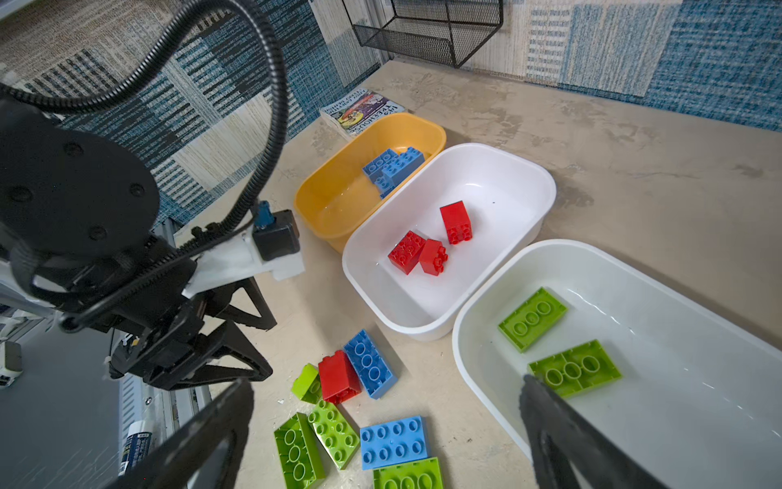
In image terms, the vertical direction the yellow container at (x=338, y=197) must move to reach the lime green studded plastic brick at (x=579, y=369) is down.
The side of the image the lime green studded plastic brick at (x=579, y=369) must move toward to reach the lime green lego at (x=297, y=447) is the left.
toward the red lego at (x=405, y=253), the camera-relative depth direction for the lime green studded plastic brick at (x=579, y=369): farther
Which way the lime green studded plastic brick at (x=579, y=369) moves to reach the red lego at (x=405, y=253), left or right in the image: left.
